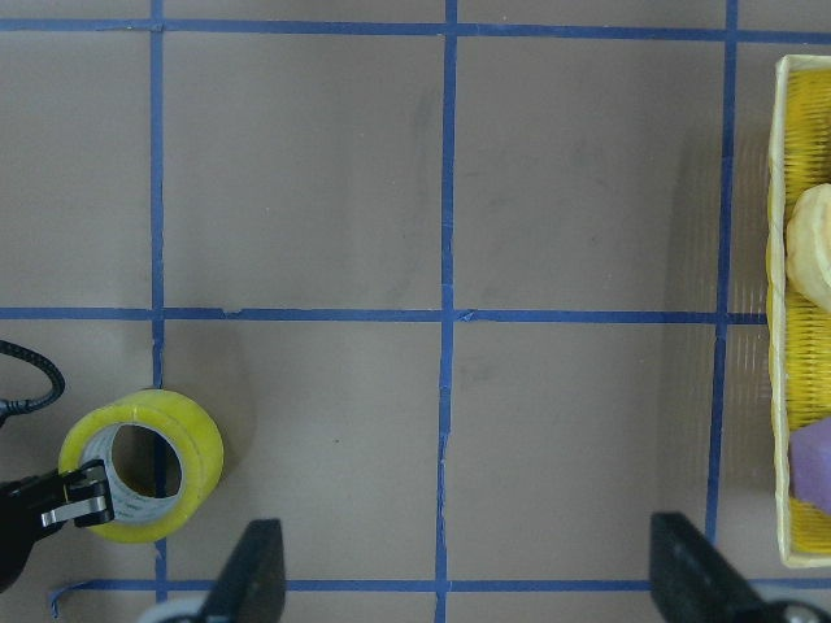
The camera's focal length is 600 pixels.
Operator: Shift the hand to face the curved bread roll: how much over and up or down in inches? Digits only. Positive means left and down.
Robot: (-11.4, -3.6)
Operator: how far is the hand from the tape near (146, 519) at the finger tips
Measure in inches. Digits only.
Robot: 15.8
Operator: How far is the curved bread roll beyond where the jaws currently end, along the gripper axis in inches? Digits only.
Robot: 12.6
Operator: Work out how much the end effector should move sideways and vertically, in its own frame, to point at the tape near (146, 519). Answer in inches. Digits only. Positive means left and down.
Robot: (9.0, 5.4)
